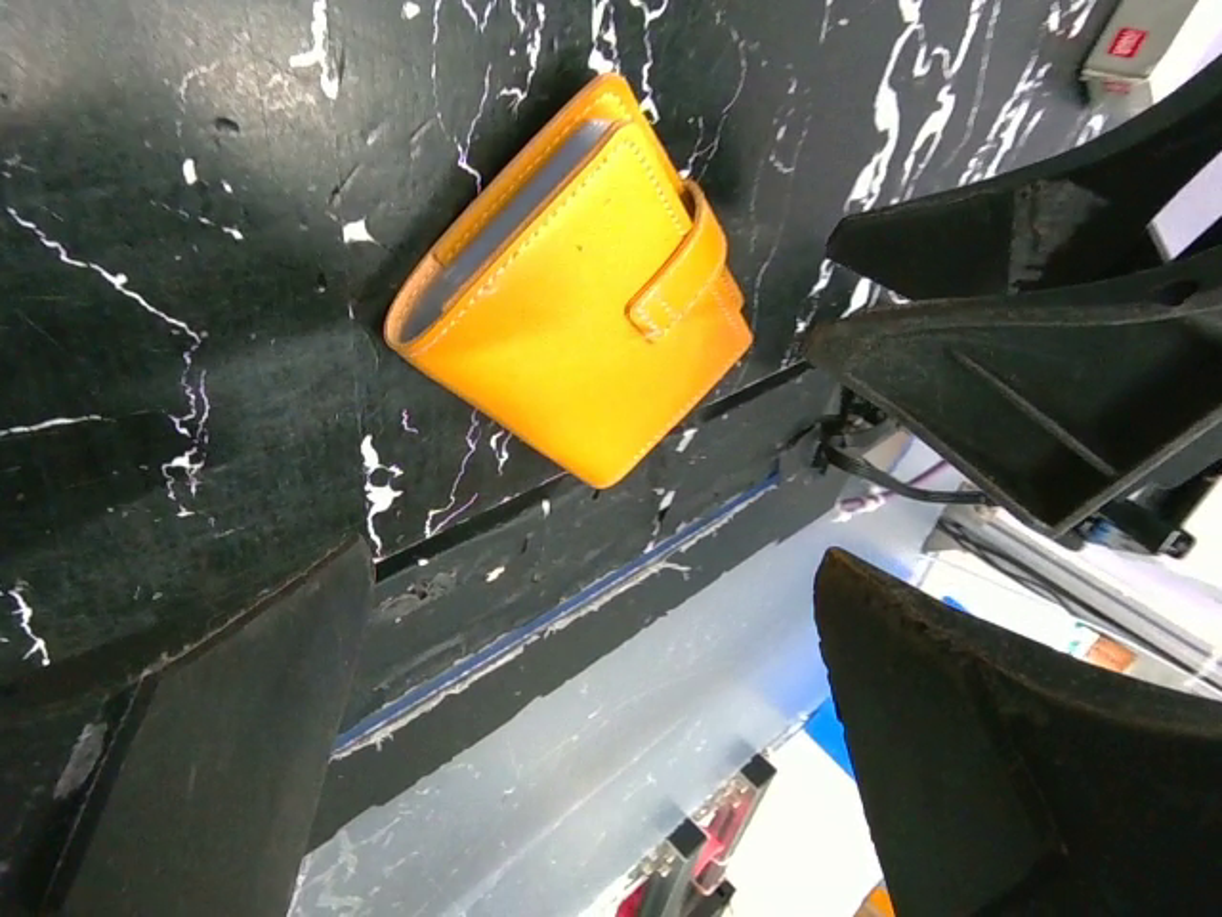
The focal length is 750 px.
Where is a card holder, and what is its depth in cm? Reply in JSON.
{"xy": [575, 306], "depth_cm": 18.2}
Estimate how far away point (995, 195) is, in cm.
22.3
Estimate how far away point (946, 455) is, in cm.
20.2
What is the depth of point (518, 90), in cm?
16.4
